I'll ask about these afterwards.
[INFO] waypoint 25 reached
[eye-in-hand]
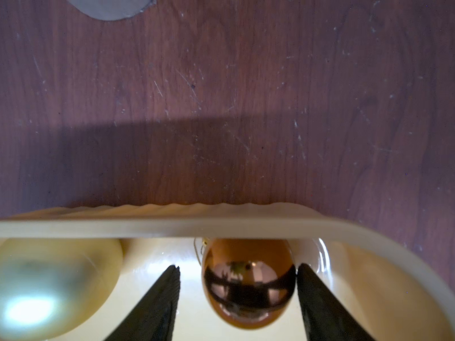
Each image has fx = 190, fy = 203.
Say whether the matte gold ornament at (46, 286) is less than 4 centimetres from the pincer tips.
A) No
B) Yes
A

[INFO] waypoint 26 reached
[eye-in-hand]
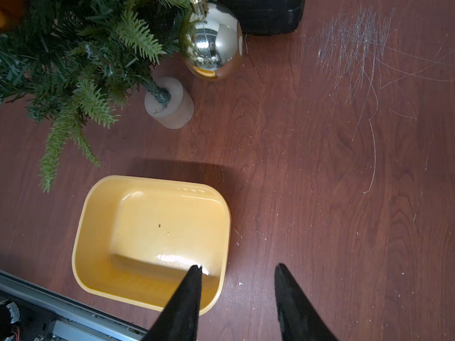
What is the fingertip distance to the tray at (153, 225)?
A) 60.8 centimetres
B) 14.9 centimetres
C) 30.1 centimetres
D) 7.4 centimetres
C

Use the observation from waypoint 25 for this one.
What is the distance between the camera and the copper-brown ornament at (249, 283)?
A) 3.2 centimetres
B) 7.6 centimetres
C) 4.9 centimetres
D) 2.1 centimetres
B

